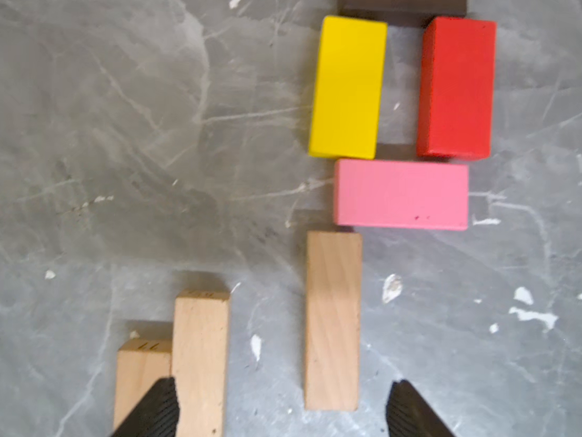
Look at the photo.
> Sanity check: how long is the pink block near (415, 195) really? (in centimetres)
6.1
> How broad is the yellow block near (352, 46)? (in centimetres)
3.0
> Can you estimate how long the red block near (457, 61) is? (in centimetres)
6.2
